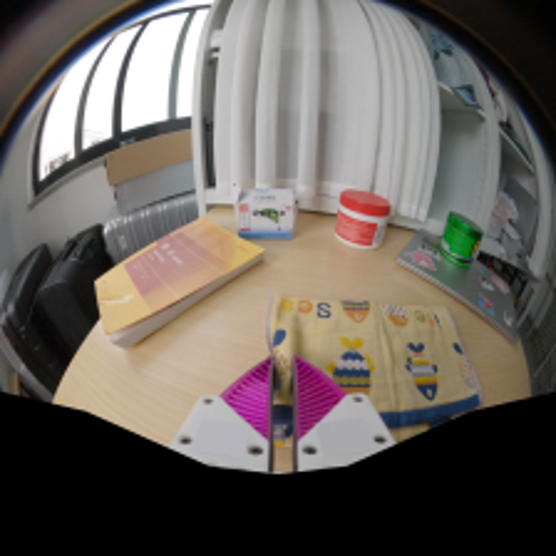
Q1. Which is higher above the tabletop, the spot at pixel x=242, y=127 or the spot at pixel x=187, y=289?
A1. spot at pixel x=242, y=127

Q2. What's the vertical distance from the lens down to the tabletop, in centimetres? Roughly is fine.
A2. 19

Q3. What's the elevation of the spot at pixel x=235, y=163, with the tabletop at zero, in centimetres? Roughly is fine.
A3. 13

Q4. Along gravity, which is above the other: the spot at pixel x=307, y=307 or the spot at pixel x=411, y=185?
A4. spot at pixel x=411, y=185

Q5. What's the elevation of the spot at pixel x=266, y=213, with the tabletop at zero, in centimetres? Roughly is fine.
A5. 5

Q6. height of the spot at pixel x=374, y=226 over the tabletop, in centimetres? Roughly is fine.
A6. 5

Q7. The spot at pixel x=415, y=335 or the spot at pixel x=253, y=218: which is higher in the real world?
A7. spot at pixel x=253, y=218

